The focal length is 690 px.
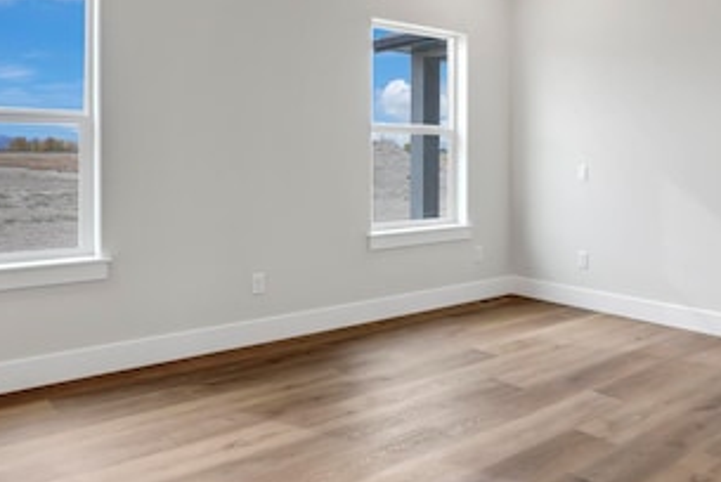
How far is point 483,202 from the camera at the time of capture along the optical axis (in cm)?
536

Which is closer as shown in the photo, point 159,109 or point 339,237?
point 159,109

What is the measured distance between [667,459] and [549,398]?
0.75 m

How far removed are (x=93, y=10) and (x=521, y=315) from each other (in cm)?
320

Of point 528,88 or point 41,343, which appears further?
point 528,88

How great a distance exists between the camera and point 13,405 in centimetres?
351

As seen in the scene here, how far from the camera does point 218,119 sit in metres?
4.11

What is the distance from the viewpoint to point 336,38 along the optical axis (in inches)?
177

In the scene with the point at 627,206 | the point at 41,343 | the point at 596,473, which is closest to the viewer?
the point at 596,473

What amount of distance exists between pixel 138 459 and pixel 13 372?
1.17m

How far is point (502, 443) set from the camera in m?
2.77

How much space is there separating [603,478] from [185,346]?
2499 mm

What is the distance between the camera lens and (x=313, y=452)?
281 centimetres

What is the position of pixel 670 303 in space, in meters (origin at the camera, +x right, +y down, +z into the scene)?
(2.05, 0.42, 4.36)

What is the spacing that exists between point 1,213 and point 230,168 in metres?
1.12

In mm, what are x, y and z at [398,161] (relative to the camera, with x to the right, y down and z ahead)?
(300, -586, 5065)

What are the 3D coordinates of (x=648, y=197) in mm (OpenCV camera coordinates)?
(1957, -293, 4436)

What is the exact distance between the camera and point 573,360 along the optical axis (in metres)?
3.77

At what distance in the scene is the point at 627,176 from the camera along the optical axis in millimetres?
4563

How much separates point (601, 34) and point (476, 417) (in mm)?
3000

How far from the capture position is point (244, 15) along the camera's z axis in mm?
4127

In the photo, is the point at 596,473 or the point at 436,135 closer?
the point at 596,473

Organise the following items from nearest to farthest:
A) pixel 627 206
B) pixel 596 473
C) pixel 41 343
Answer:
1. pixel 596 473
2. pixel 41 343
3. pixel 627 206
